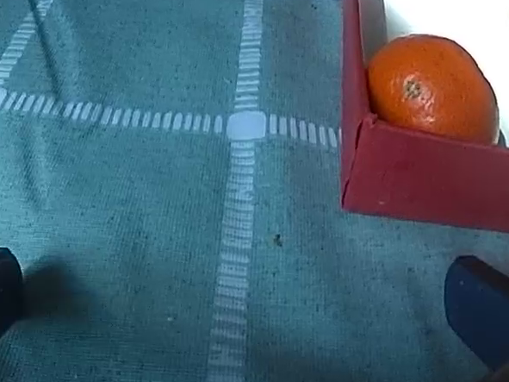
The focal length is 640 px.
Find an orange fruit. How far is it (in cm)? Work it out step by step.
Pixel: (425, 84)
Opposite edges: (366, 73), (495, 95)
Size in pixels = sqrt((495 - 366)^2 + (95 - 73)^2) = 131 px
True size ≈ 3.7 cm
Depth = focal length * true size / size in pixels = 640 * 3.7 / 131 = 18.1 cm
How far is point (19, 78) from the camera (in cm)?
22.2
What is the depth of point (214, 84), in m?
0.229
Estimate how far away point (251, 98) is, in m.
0.223
